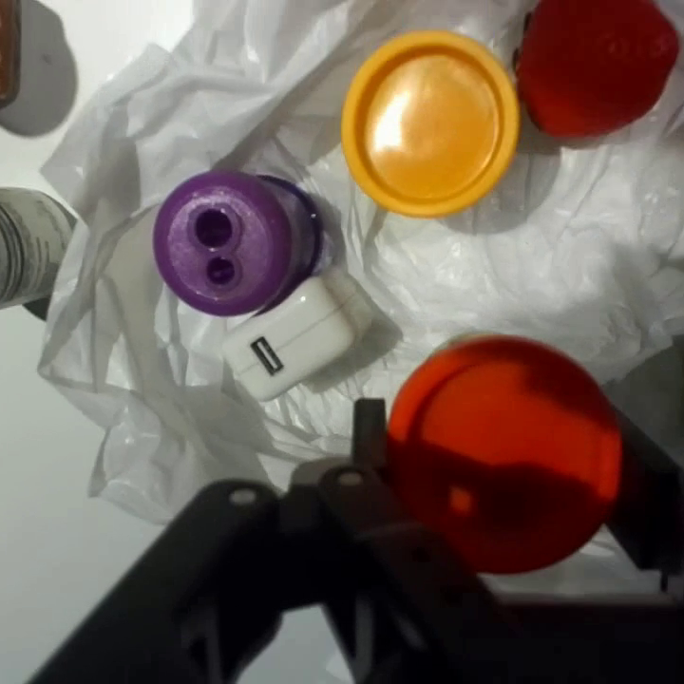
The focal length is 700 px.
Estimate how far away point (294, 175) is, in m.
0.256
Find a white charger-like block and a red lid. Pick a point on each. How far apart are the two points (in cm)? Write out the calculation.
White charger-like block: at (294, 338), depth ≈ 22.9 cm
Red lid: at (505, 440), depth ≈ 14.9 cm
Gap in the image plane ≈ 5.7 cm
Depth gap = 22.9 - 14.9 = 8.0 cm
Distance = √(gap in the image plane² + depth gap²) = √(5.7² + 8.0²) = 9.8 cm
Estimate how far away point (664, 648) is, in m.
0.087
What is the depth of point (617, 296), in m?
0.246
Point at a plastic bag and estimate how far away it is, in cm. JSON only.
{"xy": [607, 257], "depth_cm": 24.5}
